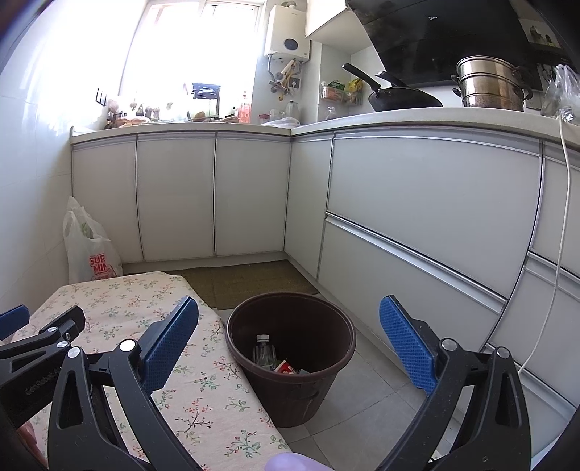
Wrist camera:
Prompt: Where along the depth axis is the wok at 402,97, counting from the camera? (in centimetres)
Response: I'd say 67.0 cm.

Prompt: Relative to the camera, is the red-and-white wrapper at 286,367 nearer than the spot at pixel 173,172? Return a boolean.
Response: True

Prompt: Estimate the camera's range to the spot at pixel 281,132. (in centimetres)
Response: 109.6 cm from the camera.

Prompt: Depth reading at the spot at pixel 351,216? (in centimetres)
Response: Around 76.8 cm.

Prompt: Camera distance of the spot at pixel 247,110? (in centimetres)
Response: I'd say 151.0 cm.

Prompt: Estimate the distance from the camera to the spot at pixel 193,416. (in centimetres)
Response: Estimated at 22.8 cm.

